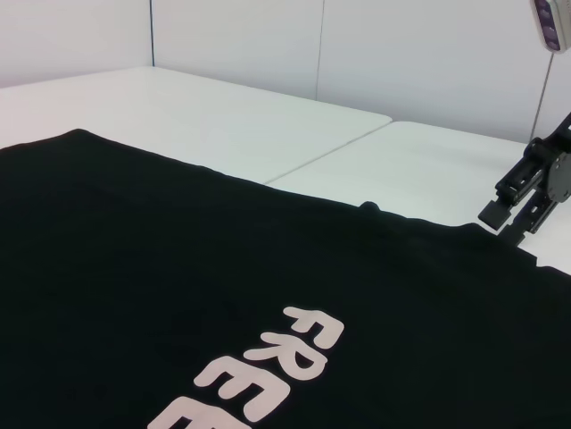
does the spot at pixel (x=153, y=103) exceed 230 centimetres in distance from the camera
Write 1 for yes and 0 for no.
0
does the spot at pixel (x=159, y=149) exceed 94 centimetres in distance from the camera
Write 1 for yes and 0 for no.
0
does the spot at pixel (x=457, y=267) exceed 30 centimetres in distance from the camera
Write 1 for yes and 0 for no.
1
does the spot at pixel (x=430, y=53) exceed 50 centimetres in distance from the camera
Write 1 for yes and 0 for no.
1
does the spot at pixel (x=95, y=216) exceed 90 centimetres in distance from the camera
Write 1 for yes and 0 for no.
0
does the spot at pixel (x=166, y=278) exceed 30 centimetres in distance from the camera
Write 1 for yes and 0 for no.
1
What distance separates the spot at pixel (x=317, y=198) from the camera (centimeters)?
57.8
